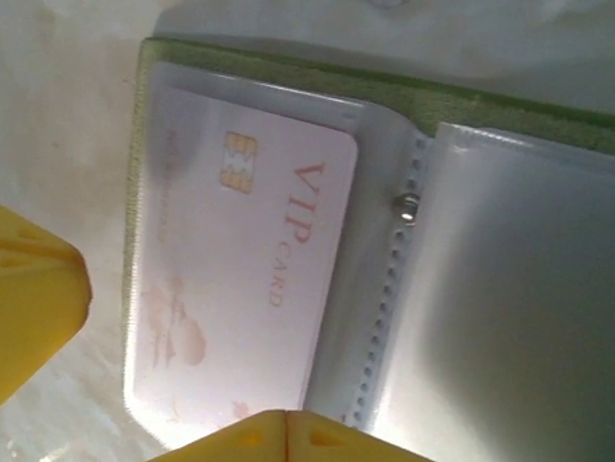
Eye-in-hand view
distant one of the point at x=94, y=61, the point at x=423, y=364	The point at x=94, y=61
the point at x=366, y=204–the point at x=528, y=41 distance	0.038 meters
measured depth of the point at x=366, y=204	0.102 meters
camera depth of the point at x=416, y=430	0.112 meters
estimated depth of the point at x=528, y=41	0.088 meters
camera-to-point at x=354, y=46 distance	0.104 meters
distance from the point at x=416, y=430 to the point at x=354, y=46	0.080 meters
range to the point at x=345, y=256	0.101 meters
